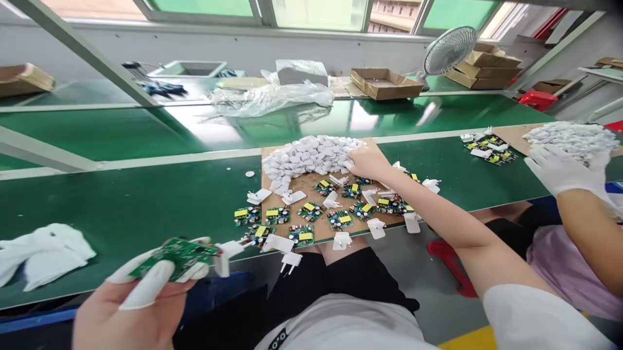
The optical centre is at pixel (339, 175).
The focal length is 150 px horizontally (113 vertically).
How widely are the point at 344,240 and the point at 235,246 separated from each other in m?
0.18

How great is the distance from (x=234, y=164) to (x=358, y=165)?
37.7 cm

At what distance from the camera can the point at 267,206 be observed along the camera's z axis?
0.36 m

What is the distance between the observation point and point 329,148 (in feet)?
1.29

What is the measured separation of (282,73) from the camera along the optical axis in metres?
0.72

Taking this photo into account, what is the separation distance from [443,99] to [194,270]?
1636mm

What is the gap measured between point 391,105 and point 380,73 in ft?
1.08

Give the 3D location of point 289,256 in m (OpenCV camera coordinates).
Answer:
(-0.093, 0.202, 0.286)

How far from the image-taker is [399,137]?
22.06 inches

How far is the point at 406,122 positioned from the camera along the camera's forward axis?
114.8 cm

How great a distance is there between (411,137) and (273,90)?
663mm

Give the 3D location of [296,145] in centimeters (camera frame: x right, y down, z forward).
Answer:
(-10.8, -10.1, 39.1)

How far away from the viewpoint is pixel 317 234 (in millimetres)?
333

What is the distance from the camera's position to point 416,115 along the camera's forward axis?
103.3 centimetres

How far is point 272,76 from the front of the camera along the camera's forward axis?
2.886 feet

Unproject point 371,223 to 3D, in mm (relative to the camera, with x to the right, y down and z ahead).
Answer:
(70, 138, 326)

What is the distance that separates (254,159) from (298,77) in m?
0.61

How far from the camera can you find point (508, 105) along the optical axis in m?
1.04
